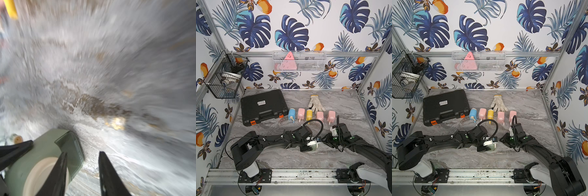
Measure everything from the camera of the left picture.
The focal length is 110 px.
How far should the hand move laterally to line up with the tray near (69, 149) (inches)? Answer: left 0.8
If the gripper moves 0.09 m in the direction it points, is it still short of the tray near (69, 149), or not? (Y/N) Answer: N.
